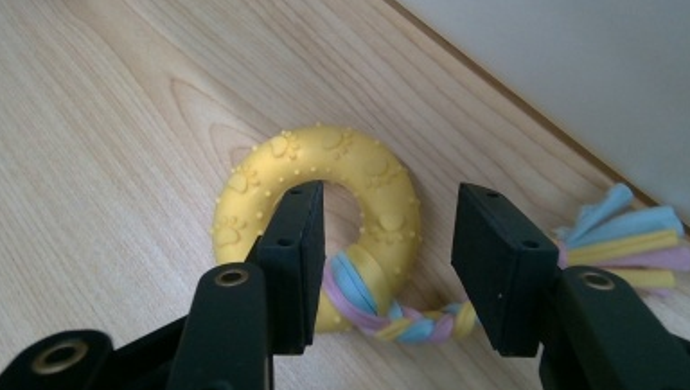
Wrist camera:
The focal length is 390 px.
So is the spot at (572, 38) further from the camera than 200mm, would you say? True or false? False
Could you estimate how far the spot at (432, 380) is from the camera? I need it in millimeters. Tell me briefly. Around 123mm.
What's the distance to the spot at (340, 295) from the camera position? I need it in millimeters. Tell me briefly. Around 114mm.
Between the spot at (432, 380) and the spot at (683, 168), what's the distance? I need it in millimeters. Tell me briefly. approx 95mm
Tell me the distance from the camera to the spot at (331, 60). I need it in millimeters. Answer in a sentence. The spot at (331, 60) sits about 162mm away.
